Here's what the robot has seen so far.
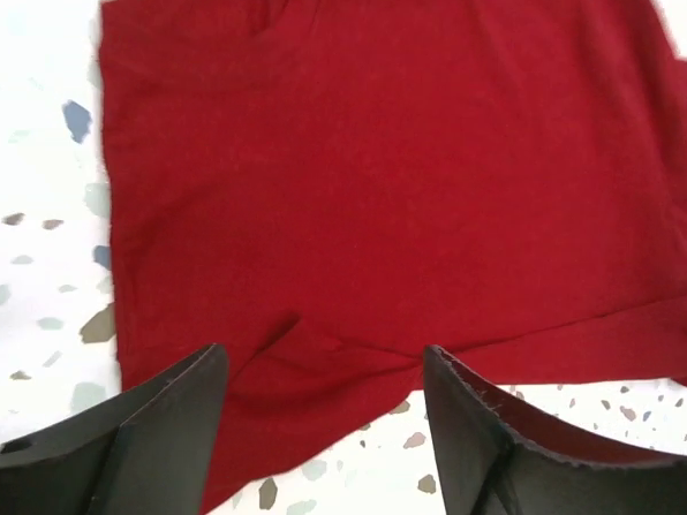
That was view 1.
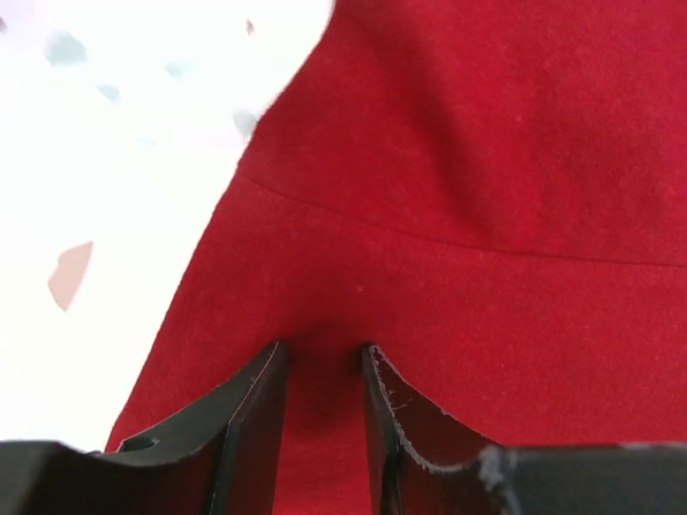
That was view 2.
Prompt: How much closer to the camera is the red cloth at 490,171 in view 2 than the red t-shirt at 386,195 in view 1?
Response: 19cm

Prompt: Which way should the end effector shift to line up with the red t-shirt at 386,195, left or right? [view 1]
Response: right

